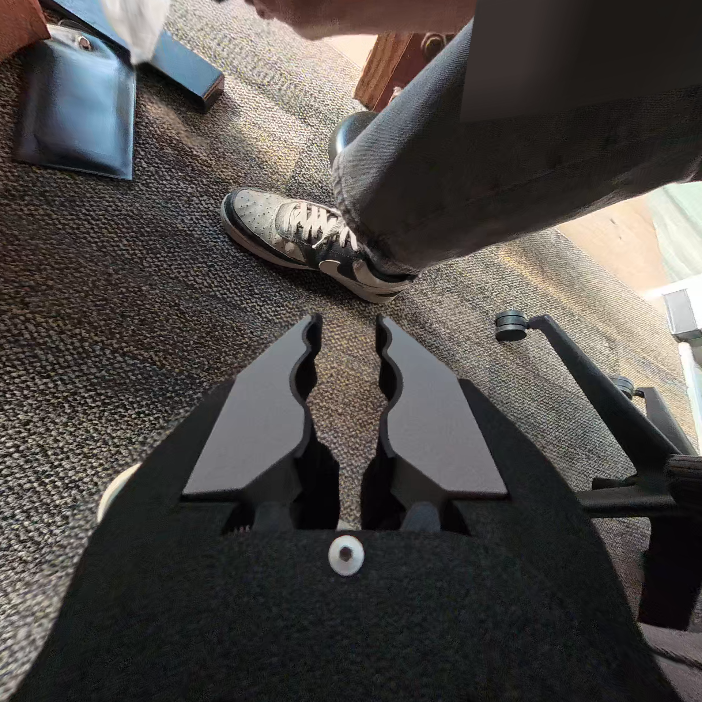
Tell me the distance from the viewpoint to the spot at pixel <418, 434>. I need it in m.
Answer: 0.08m
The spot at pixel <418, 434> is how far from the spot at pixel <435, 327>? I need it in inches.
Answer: 20in
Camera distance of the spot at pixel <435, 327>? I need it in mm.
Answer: 567mm
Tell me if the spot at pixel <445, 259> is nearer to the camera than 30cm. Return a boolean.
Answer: false
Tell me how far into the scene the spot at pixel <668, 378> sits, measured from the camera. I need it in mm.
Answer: 954mm
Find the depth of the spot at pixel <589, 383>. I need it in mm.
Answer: 524mm
